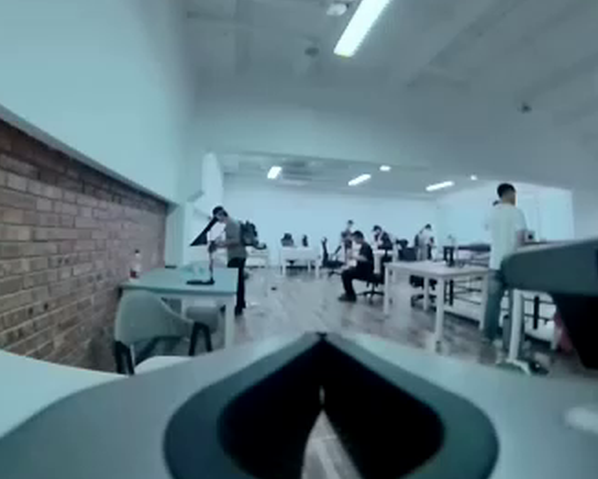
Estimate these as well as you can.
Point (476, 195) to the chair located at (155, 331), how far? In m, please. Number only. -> 5.534
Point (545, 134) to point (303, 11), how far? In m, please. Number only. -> 5.436
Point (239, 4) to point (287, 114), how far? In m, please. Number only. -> 1.489
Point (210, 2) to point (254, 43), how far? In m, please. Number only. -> 0.840
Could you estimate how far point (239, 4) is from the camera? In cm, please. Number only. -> 189.0
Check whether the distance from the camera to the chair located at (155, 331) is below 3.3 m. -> Yes
